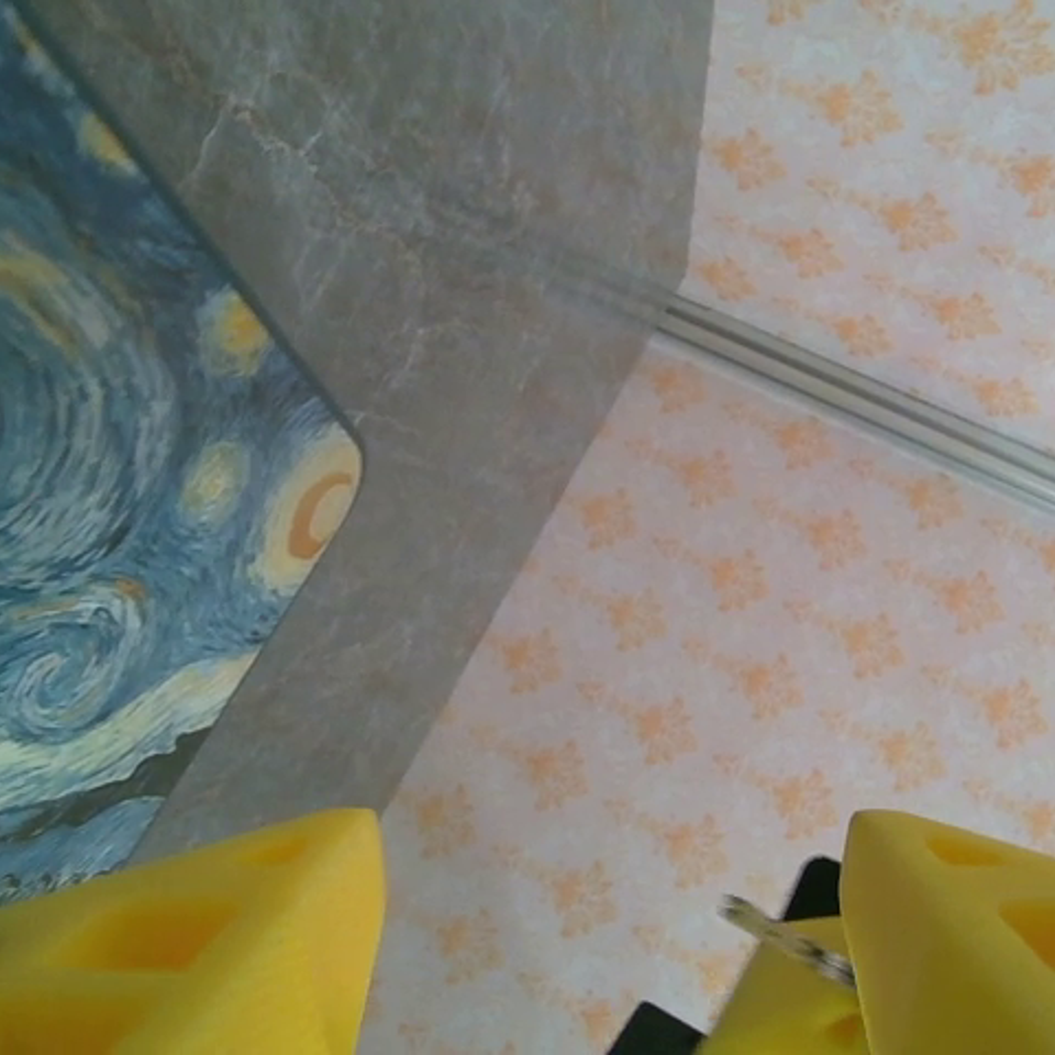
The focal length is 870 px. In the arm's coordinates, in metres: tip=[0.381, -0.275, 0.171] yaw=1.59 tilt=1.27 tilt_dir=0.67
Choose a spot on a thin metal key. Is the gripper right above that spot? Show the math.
Thin metal key: at (823, 957)
Where the gripper would land: (18, 534)
Offset right in the image: about -0.004 m
Offset up in the image: about -0.047 m
Image right, in the arm's axes = (cos(yaw), sin(yaw)) = (cos(1.59), sin(1.59)) = (-0.019, 1.000)
Image up, in the arm's axes = (-sin(yaw), cos(yaw)) = (-1.000, -0.019)
Move = offset right * image right + offset up * image up = -0.004 * (-0.019, 1.000) + (-0.047) * (-1.000, -0.019) = (0.047, -0.003) m
Target = tip + move = (0.381, -0.275) + (0.047, -0.003) = (0.428, -0.278) m
Distance to move = sqrt(0.047^2 + (-0.003)^2) = 0.047 m
Lined up (within 0.02 m)? 0.047 >= 0.02, so no
